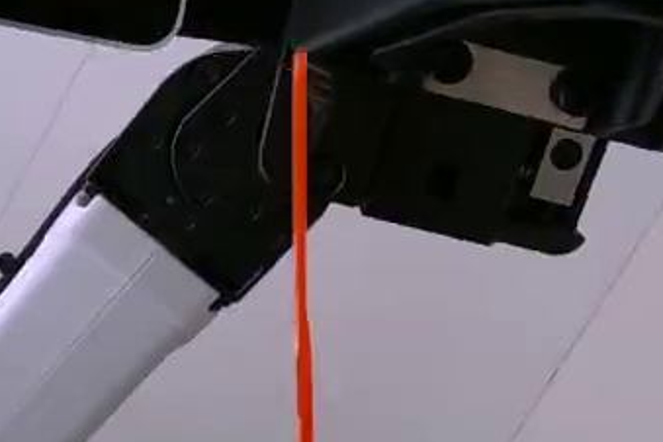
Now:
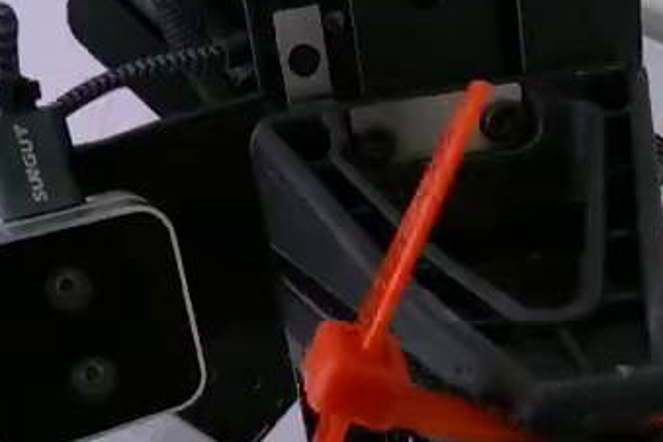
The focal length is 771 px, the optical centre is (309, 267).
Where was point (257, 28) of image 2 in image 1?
moved
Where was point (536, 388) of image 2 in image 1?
on the gripper
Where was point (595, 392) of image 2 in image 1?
on the gripper
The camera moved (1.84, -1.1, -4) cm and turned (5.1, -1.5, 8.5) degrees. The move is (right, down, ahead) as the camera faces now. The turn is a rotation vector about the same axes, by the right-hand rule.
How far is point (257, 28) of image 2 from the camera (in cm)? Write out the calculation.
In image 1: it moved, so can't triangulate
Depth by eye ≈ 14.1 cm
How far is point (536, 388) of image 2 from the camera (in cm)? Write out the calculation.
In image 1: it moves with the camera, so can't triangulate
Depth by eye ≈ 6.9 cm
